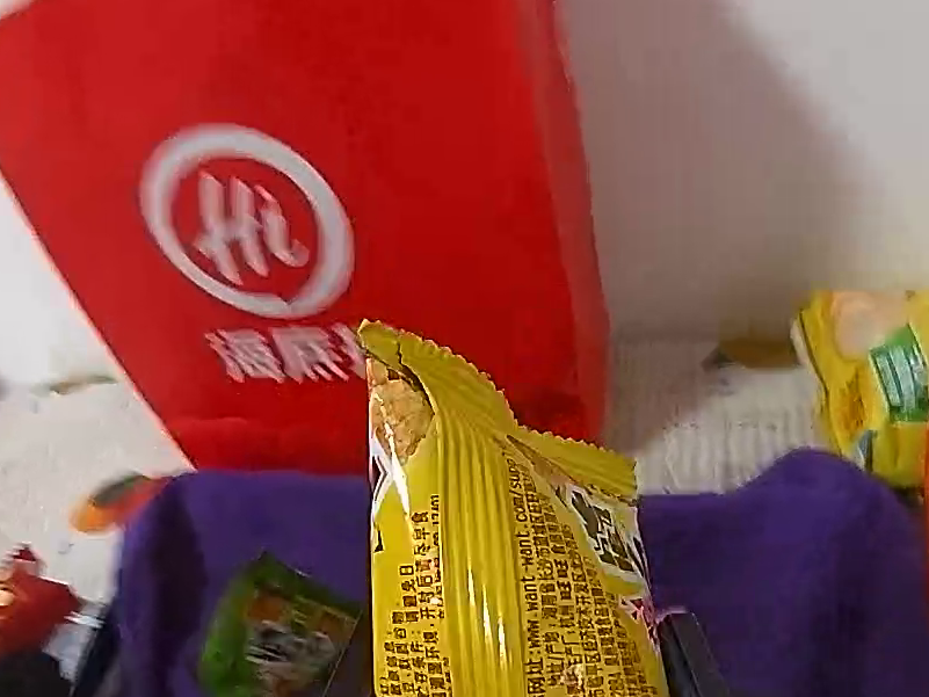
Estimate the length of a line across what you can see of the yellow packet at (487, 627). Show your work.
Real span ≈ 3.8 cm
Opposite edges: (373, 629), (648, 626)
Span in the image = √((648 - 373)² + (629 - 626)²) = 275 px
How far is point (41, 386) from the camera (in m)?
0.476
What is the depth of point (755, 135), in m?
0.310
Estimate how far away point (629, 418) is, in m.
0.358
